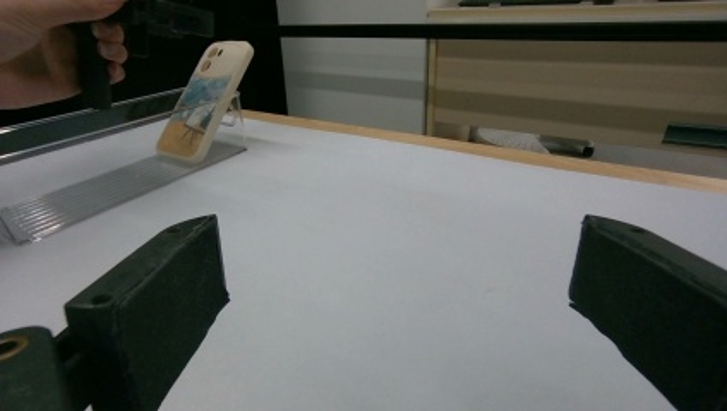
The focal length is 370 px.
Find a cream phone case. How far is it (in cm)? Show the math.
Position in the image: (187, 134)
Opposite edges: (177, 157), (235, 41)
Apparent span = √((235 − 177)² + (157 − 41)²) = 130 px
True span ≈ 16.5 cm
Distance from the camera = focal length × true span ÷ apparent span = 370 × 16.5 ÷ 130 = 47.0 cm
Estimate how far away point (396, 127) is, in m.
1.631
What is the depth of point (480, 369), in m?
0.187
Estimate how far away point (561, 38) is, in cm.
94.0
